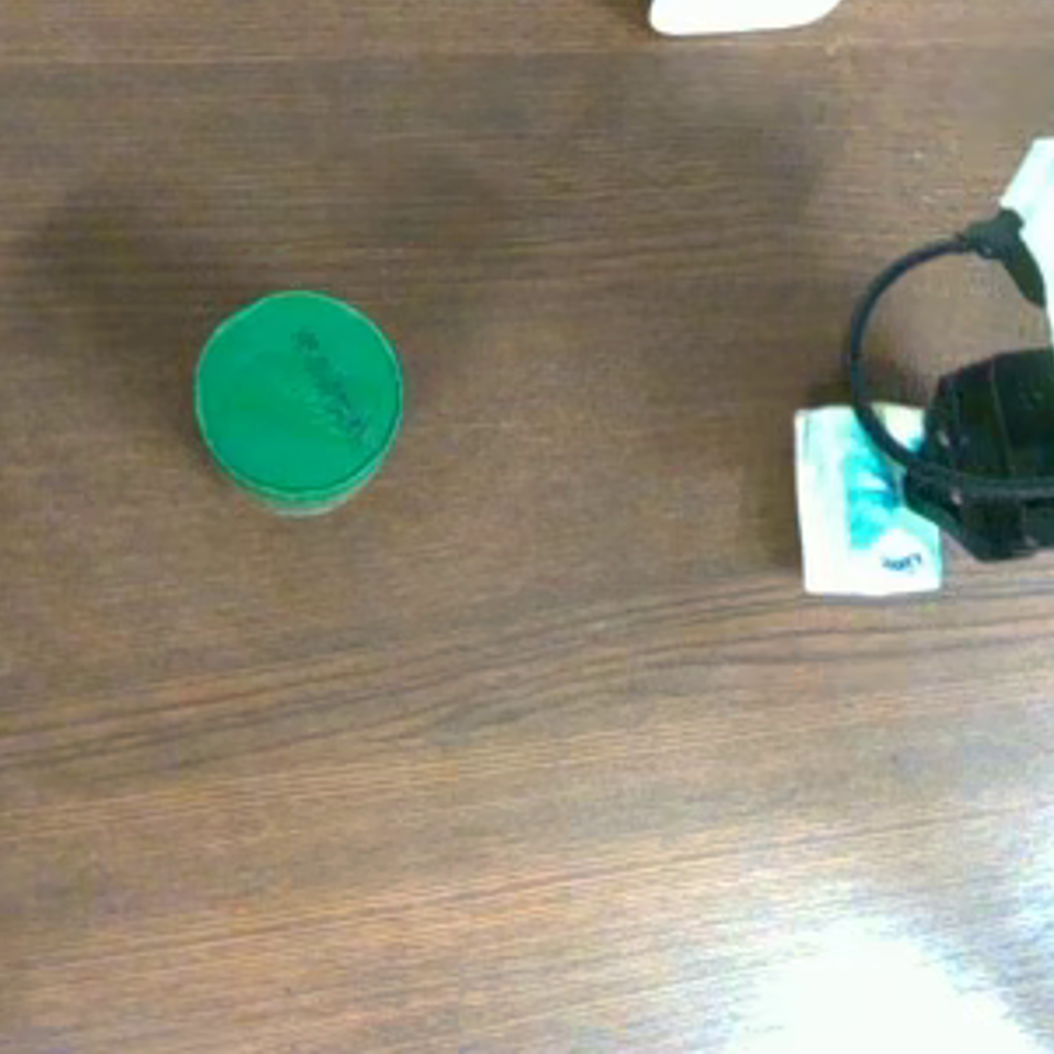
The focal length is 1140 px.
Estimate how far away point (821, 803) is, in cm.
46.2
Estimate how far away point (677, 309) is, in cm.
48.3
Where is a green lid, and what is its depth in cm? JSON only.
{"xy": [299, 386], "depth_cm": 36.3}
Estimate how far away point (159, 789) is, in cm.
41.2
